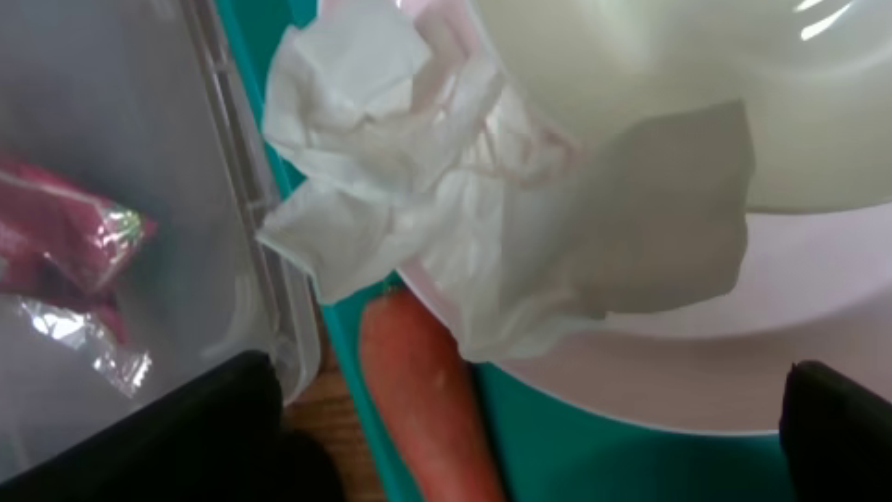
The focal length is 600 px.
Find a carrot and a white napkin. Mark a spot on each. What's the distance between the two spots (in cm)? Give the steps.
Carrot: at (413, 365), depth ~ 17.0 cm
White napkin: at (557, 234), depth ~ 10.7 cm
Gap across the image ~ 5.8 cm
Depth gap = 17.0 - 10.7 = 6.3 cm
Straight-line distance = sqrt(gap across the image**2 + depth gap**2) = sqrt(5.8**2 + 6.3**2) = 8.6 cm
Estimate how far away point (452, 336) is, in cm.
17.7
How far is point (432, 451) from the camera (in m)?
0.173
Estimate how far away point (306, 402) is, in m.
0.223
